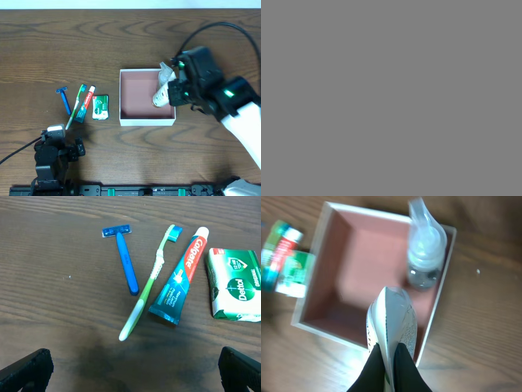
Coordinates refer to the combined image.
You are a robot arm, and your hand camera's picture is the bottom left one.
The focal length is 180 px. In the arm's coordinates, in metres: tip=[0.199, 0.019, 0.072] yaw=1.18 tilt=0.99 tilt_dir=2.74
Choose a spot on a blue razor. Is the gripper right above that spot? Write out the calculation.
Blue razor: pixel (125, 253)
Where the gripper would land: (128, 375)
Gap right in the picture ≈ -0.005 m
Gap up in the picture ≈ 0.144 m
Picture right, in the arm's axes = (cos(yaw), sin(yaw)) = (cos(1.18), sin(1.18)) = (0.381, 0.925)
Picture up, in the arm's axes = (-sin(yaw), cos(yaw)) = (-0.925, 0.381)
Move = gap right · picture right + gap up · picture up = -0.005 · (0.381, 0.925) + 0.144 · (-0.925, 0.381) = (-0.135, 0.050) m
Goal = tip + move = (0.199, 0.019) + (-0.135, 0.050) = (0.064, 0.069) m
Distance to move = √((-0.135)² + 0.050²) = 0.144 m
Lined up (within 0.02 m)? 0.144 ≥ 0.02, so no
